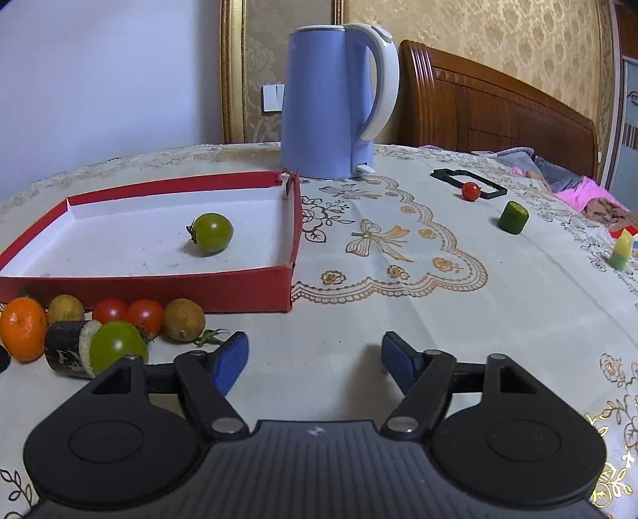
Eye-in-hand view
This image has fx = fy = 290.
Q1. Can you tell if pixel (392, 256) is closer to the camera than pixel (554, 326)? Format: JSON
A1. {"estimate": false}

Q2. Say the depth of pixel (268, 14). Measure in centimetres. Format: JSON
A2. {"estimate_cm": 66.8}

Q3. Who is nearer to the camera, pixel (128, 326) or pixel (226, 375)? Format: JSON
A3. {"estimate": "pixel (226, 375)"}

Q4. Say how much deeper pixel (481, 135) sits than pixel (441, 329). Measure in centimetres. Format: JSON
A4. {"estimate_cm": 84.4}

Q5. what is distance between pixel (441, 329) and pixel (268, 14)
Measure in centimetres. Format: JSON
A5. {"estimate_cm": 97.6}

